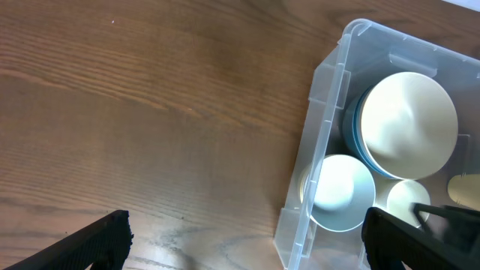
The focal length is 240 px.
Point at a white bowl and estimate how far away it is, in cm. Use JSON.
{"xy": [407, 113], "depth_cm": 41.6}
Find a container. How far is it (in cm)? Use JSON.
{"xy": [377, 52], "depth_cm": 38.8}
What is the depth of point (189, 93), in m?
0.43
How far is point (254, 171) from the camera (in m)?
0.44
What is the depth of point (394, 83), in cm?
38.6
